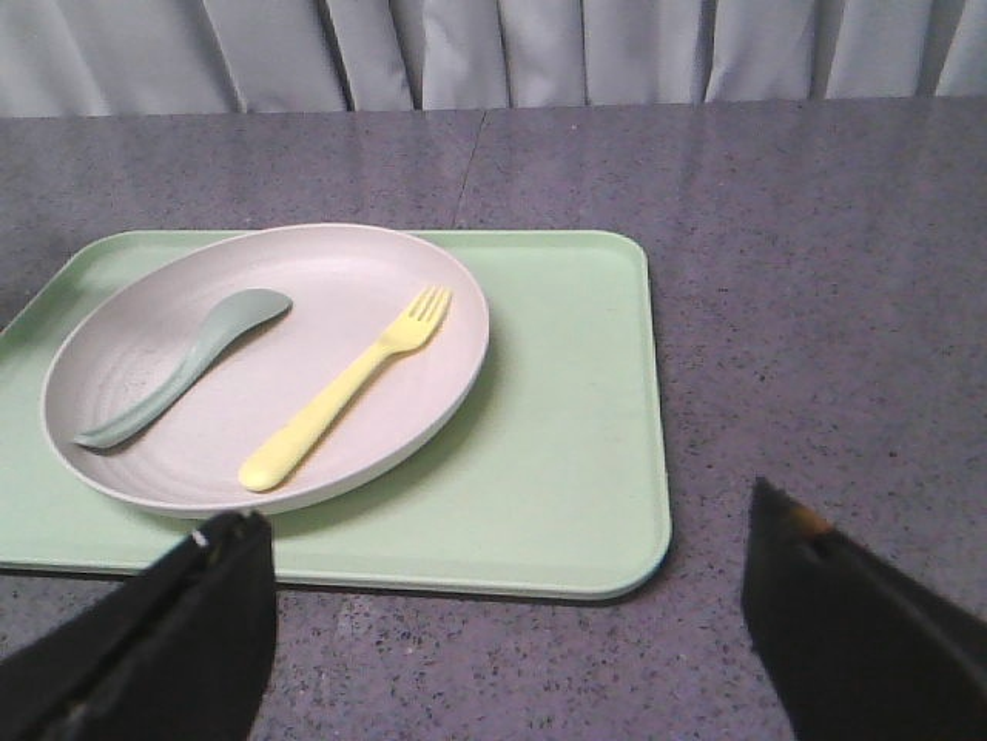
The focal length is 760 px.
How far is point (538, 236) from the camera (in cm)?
49.6
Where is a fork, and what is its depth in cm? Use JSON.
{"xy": [279, 456], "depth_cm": 36.0}
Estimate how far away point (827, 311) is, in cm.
43.2
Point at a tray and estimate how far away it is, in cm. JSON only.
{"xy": [535, 497], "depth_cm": 33.9}
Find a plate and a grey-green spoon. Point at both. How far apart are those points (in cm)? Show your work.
Plate: at (350, 277), depth ~ 47.0 cm
Grey-green spoon: at (252, 307), depth ~ 43.5 cm
Gap in the image plane ~ 5.4 cm
Depth gap = 47.0 - 43.5 = 3.5 cm
Distance = sqrt(gap in the image plane**2 + depth gap**2) = sqrt(5.4**2 + 3.5**2) = 6.4 cm
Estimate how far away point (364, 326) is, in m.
0.442
